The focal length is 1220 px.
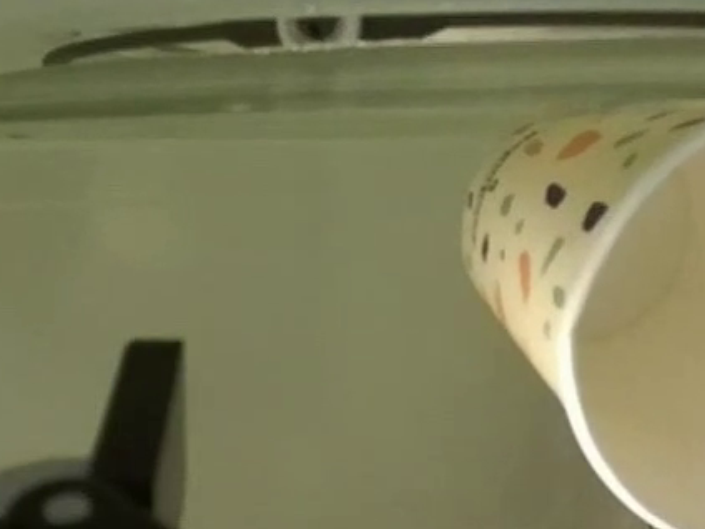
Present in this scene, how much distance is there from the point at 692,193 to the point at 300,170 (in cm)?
18.2

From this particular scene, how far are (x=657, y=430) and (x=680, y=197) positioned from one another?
6.8cm

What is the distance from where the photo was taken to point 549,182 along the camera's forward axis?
0.845 feet

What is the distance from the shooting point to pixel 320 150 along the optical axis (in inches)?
17.99

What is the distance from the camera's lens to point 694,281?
0.318 meters

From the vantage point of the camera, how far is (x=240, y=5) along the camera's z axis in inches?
6.09

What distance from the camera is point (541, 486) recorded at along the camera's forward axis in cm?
51.1

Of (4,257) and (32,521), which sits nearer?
(32,521)

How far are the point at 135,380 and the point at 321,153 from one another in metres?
0.322

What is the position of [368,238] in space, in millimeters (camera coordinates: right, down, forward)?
(6, -10, 473)

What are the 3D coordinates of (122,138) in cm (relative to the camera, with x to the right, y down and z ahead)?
(-8.3, -4.5, 43.1)

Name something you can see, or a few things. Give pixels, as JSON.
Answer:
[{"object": "turntable", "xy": [368, 82]}]

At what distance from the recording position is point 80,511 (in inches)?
4.45

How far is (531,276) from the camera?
0.808 feet

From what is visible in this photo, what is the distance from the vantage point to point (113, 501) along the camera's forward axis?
115 mm

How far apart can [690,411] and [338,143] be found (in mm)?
209
